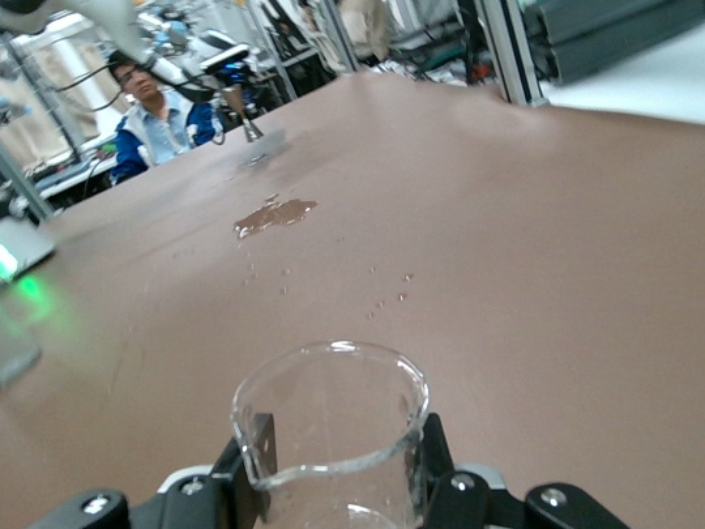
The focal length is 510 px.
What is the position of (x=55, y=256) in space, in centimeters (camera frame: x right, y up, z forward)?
(-66.6, 1.8, 116.0)

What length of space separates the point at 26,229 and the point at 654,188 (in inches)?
47.39

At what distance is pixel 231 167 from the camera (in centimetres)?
122.2

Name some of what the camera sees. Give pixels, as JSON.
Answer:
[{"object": "clear glass beaker", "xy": [332, 432]}]

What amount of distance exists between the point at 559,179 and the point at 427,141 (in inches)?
12.25

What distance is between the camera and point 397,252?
0.50m

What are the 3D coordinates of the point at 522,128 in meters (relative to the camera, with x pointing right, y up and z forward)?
(0.225, 0.179, 0.650)

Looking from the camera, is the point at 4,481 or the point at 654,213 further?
the point at 4,481

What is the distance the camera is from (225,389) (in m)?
0.42

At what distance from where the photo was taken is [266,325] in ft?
1.59

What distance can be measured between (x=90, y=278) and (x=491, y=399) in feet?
2.56

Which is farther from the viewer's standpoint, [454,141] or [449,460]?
[454,141]

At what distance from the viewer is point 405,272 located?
0.46 metres

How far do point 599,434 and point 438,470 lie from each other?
0.543ft

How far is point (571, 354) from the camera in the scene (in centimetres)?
30.0

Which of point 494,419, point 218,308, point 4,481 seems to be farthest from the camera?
point 218,308

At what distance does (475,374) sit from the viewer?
0.32 meters

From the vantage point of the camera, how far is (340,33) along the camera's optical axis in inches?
66.58
